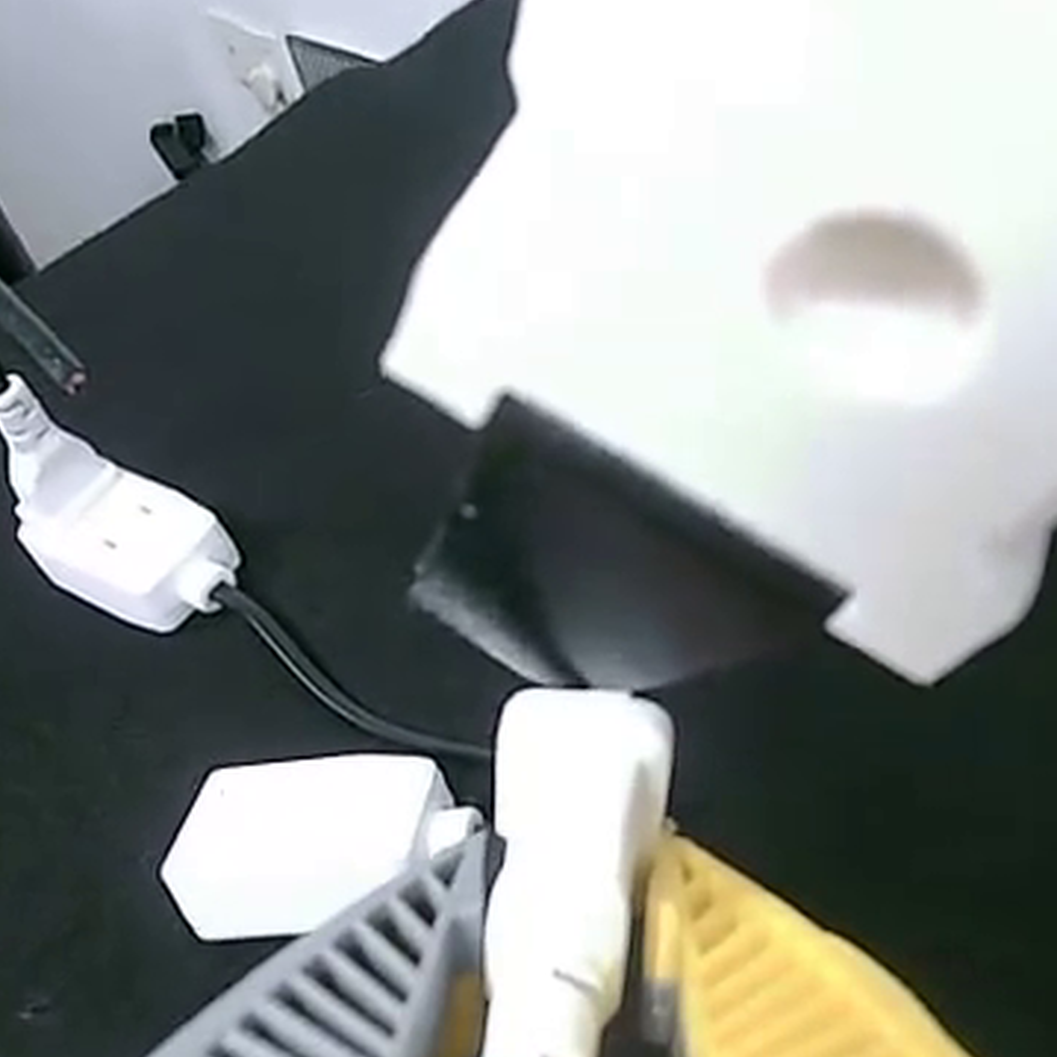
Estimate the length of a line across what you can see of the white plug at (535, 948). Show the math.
Physical size ~ 1.2 cm
Edges: (485, 944), (628, 957)
Apparent size = sqrt((628 - 485)**2 + (957 - 944)**2) = 144 px
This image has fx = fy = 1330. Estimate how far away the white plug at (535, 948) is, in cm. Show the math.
Depth = focal length * physical size / apparent size = 1330 * 1.2 / 144 = 11.1 cm
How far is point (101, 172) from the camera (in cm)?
155.8
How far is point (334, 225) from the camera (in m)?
0.544
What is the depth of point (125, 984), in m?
0.295
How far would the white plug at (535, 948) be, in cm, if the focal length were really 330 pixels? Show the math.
Depth = focal length * physical size / apparent size = 330 * 1.2 / 144 = 2.8 cm
